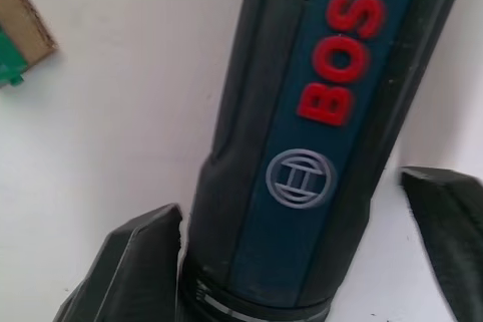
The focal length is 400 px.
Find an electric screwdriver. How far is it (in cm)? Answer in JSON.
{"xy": [344, 14], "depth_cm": 6.4}
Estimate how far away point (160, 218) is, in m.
0.093
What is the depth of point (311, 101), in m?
0.069
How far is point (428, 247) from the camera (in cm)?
9.0
